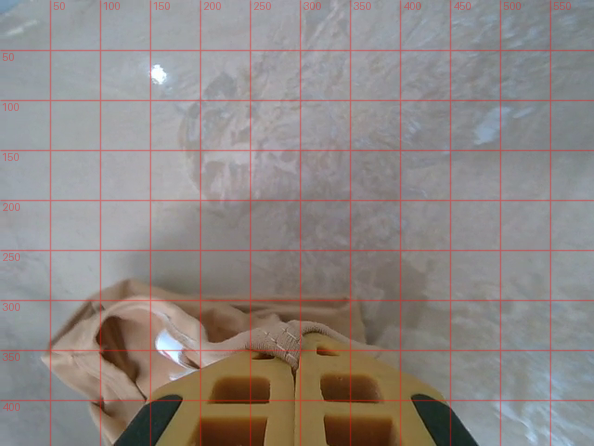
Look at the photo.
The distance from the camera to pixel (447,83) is 146 mm.
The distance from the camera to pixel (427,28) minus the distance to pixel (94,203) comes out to -144 mm.
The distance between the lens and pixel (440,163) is 149 mm.
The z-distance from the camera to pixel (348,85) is 170 mm.
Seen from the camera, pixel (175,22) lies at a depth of 232 mm.
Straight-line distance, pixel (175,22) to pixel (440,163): 189 mm.
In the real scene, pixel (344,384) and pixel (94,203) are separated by 284 mm, point to point.
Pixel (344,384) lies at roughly 73 mm from the camera.
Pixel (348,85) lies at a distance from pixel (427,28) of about 39 mm.
